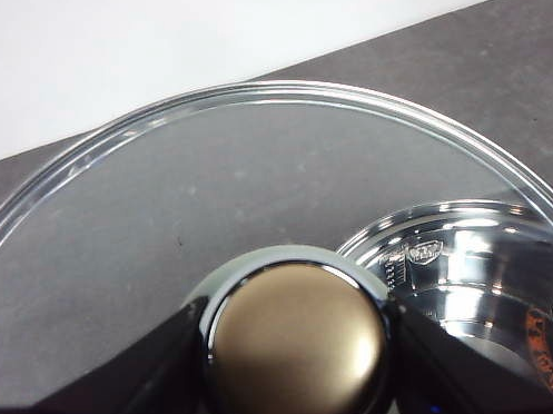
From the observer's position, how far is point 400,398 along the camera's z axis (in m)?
0.111

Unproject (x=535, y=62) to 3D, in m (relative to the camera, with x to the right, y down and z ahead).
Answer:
(0.368, -0.205, 0.708)

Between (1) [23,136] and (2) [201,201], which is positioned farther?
(1) [23,136]

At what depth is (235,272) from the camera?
0.374ft

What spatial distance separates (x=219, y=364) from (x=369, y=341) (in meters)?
0.031

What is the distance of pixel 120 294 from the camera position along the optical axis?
576mm

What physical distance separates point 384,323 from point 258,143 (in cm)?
60.3

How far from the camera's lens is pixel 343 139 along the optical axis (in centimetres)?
66.9

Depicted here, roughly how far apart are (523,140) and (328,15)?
13.82 inches

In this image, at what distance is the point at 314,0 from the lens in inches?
29.81

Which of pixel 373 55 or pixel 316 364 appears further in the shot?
pixel 373 55

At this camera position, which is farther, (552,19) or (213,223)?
(552,19)

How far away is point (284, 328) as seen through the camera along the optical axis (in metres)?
0.105

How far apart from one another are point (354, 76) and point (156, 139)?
31.6cm

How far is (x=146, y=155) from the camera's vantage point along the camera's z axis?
2.432 feet

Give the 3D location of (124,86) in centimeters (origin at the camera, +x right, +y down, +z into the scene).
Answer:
(-22.6, -17.9, 76.2)

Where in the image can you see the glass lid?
(211, 197)

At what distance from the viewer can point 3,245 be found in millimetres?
161
